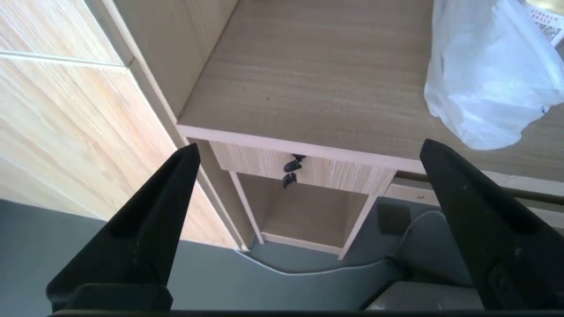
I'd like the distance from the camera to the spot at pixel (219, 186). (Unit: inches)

24.8 inches.

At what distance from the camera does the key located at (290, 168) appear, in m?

0.427 meters.

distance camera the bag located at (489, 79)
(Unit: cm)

30.3 centimeters.

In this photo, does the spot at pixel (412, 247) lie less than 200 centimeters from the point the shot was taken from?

Yes.

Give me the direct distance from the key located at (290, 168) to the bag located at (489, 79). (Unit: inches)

10.2 inches.

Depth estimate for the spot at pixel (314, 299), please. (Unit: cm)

95.7 centimeters.

